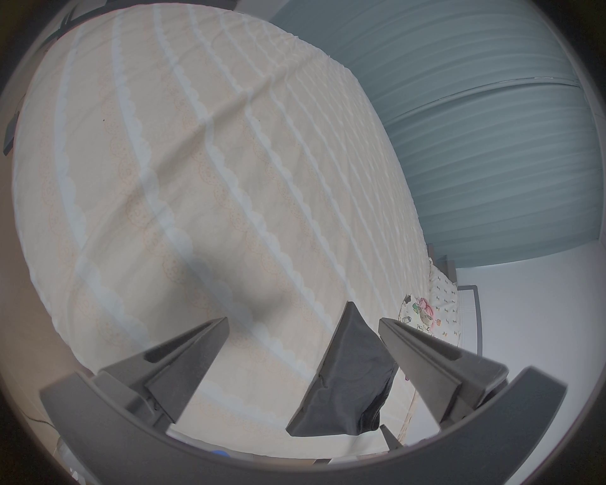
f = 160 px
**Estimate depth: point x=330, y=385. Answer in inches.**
7.6in or so.

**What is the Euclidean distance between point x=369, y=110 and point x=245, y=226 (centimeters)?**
Looks like 101.2cm.

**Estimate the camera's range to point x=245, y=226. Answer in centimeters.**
Roughly 16.4cm.

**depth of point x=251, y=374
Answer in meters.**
Depth: 0.137m.

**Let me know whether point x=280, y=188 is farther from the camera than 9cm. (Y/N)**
Y

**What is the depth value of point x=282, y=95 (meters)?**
It's 0.235m away.

